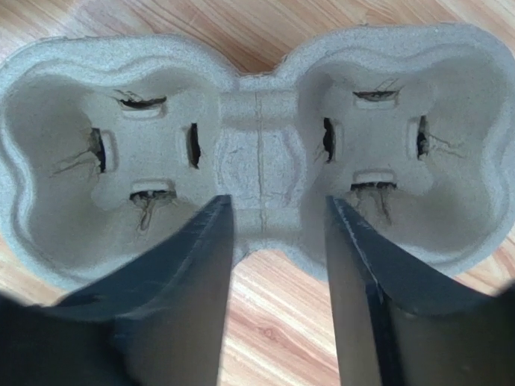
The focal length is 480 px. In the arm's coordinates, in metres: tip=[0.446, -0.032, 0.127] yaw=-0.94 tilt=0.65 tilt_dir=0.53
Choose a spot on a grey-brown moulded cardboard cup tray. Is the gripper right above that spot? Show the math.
Grey-brown moulded cardboard cup tray: at (128, 130)
Spot straight below the gripper: (273, 177)
Error right in the picture ~ -0.065 m
Error up in the picture ~ 0.010 m
Picture right, in the arm's axes = (cos(yaw), sin(yaw)) = (cos(-0.94), sin(-0.94)) = (0.590, -0.808)
Picture up, in the arm's axes = (-sin(yaw), cos(yaw)) = (0.808, 0.590)
Move = error right * picture right + error up * picture up = -0.065 * (0.590, -0.808) + 0.010 * (0.808, 0.590) = (-0.030, 0.058) m
Target = tip + move = (0.446, -0.032) + (-0.030, 0.058) = (0.416, 0.026) m
Length of the move = sqrt((-0.030)**2 + 0.058**2) = 0.065 m
Lined up (within 0.02 m)? 0.065 >= 0.02, so no
